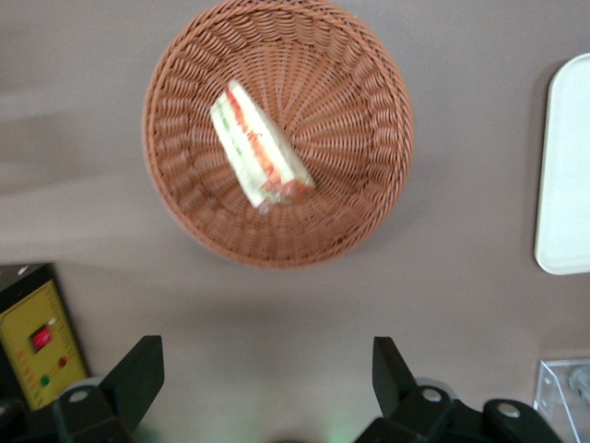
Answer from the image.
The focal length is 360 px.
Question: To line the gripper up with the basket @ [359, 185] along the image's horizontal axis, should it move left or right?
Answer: Right

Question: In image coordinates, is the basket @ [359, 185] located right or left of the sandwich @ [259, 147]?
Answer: Right

